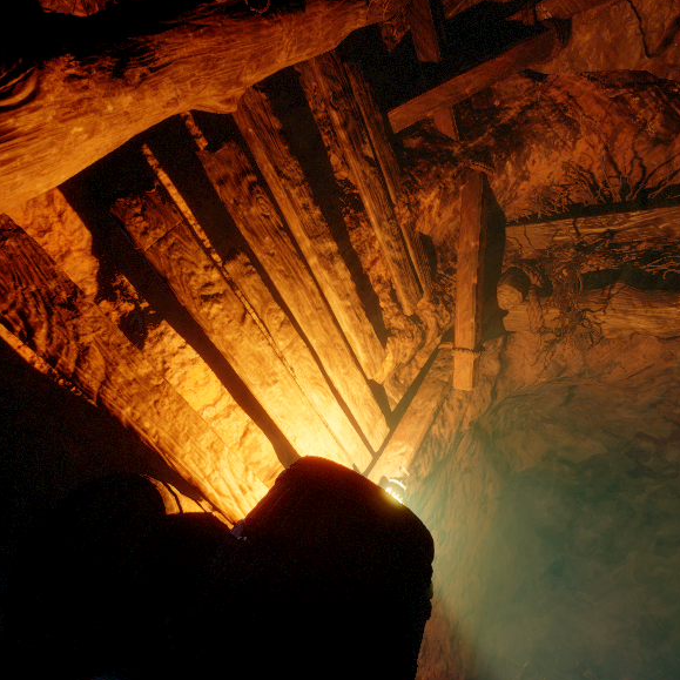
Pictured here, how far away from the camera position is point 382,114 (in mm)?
2783

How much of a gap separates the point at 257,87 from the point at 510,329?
3.12 meters

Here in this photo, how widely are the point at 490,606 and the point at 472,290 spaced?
5622 mm

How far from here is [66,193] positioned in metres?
1.69

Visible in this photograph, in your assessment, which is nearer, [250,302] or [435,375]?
[250,302]

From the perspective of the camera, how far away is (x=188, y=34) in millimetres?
1253

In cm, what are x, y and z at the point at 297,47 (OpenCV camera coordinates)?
(-20, -135, 173)

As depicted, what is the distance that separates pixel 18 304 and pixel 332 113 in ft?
6.51

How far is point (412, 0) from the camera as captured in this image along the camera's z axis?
2580 millimetres

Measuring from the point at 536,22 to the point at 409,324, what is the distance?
227 centimetres

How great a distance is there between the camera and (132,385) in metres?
1.51

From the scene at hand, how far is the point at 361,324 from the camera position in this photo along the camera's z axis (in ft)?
8.72

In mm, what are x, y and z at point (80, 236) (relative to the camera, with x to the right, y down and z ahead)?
(-1284, -510, 1814)

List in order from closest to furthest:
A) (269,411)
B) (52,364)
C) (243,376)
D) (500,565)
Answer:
(52,364)
(243,376)
(269,411)
(500,565)

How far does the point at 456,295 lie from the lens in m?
3.23

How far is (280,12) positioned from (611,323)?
10.7ft

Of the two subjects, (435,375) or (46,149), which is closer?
(46,149)

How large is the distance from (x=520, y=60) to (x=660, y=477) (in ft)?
18.6

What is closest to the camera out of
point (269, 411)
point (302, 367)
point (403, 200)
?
point (269, 411)

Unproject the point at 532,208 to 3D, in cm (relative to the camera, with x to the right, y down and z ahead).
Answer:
(173, -118, 345)

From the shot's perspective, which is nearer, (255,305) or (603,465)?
(255,305)

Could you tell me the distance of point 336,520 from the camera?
3.80 feet

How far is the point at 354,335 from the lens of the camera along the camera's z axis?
2606 mm
